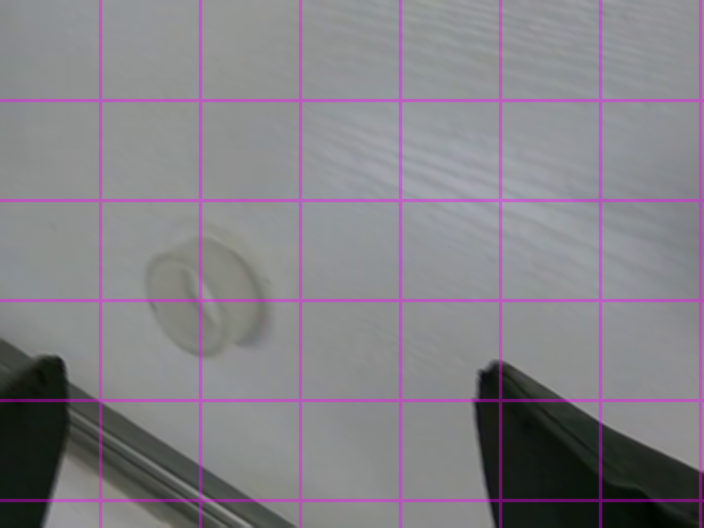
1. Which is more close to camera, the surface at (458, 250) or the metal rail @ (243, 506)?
the surface at (458, 250)
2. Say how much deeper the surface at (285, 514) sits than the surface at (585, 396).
5.0 inches
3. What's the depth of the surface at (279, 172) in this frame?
12.1 inches
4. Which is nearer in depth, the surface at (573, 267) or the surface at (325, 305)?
the surface at (573, 267)
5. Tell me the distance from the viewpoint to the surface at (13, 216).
17.0 inches
